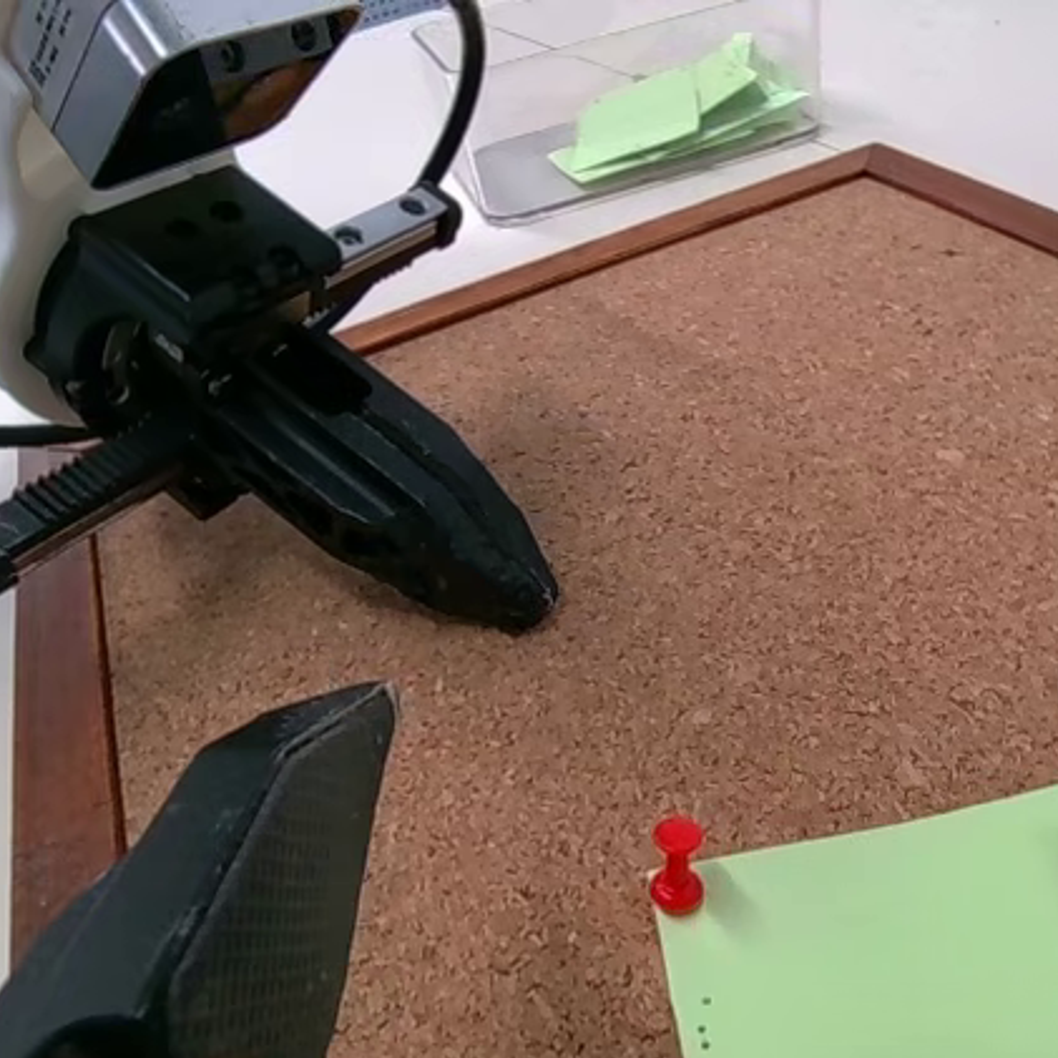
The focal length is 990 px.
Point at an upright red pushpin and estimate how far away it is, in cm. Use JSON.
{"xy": [672, 863], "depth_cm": 13.9}
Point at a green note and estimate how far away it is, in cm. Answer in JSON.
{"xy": [941, 993], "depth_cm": 12.8}
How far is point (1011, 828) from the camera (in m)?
0.143
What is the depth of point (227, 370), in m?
0.180
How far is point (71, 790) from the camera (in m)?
0.175
